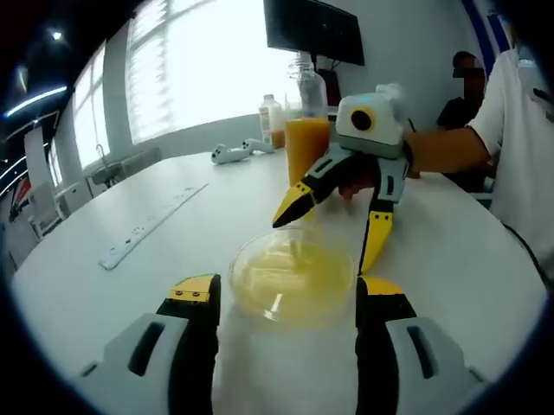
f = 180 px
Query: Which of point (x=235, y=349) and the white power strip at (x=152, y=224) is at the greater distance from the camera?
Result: The white power strip at (x=152, y=224)
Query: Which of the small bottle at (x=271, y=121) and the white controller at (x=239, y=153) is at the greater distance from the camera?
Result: The small bottle
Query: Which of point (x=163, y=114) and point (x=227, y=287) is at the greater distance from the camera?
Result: Point (x=163, y=114)
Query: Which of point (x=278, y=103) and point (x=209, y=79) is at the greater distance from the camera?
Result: Point (x=209, y=79)
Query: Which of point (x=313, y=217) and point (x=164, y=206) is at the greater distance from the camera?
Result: Point (x=164, y=206)
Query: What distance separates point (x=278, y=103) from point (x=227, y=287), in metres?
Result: 0.666m
